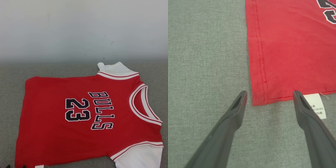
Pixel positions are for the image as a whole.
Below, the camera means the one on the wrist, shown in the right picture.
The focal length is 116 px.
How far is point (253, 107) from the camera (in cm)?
12.9
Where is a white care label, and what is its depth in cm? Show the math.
Position in the image: (318, 108)
Edges: (310, 94), (326, 116)
Apparent size = sqrt((326 - 310)**2 + (116 - 94)**2) = 27 px
Physical size ~ 3.3 cm
Depth = focal length * physical size / apparent size = 116 * 3.3 / 27 = 14.2 cm
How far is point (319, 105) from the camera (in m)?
0.137
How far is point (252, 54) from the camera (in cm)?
14.4
